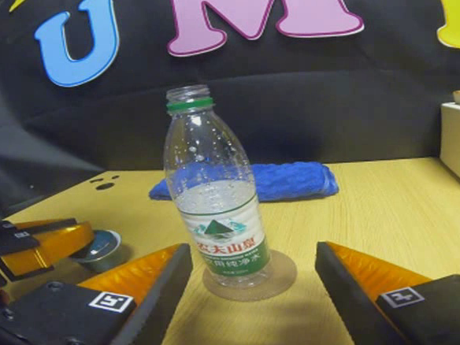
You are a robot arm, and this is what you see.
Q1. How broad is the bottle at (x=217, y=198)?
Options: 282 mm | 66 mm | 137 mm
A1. 66 mm

